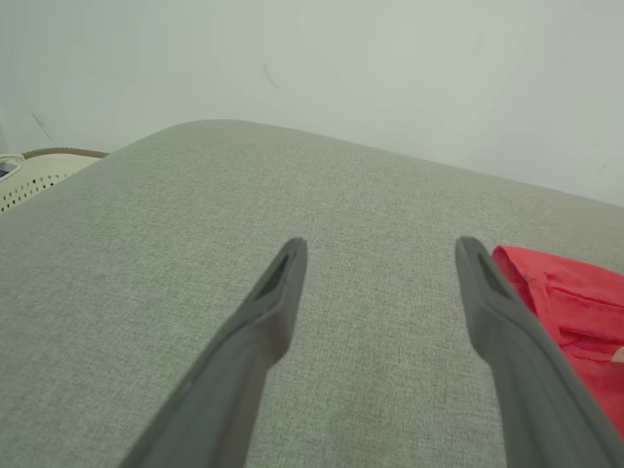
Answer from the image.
What's the camera's distance to pixel (296, 87)?
[A] 59.7 centimeters [B] 168.2 centimeters [C] 119.1 centimeters [D] 84.3 centimeters
=> [A]
What's the camera's distance to pixel (229, 204)?
[A] 102.4 centimeters [B] 30.6 centimeters [C] 56.0 centimeters
=> [B]
What's the camera's distance to pixel (90, 270)?
[A] 47.3 centimeters [B] 24.7 centimeters
=> [B]
What's the camera's distance to pixel (459, 377)?
[A] 30.6 centimeters [B] 19.0 centimeters [C] 11.8 centimeters [D] 49.1 centimeters
=> [B]
What's the camera's distance to pixel (538, 425)?
[A] 8.8 centimeters [B] 5.7 centimeters
=> [B]
What's the camera's distance to pixel (414, 414)?
[A] 17.7 centimeters [B] 62.9 centimeters [C] 33.4 centimeters
=> [A]
How far away does pixel (607, 273) sit from the point where this was shot?
[A] 32.6 centimeters [B] 22.3 centimeters
=> [B]
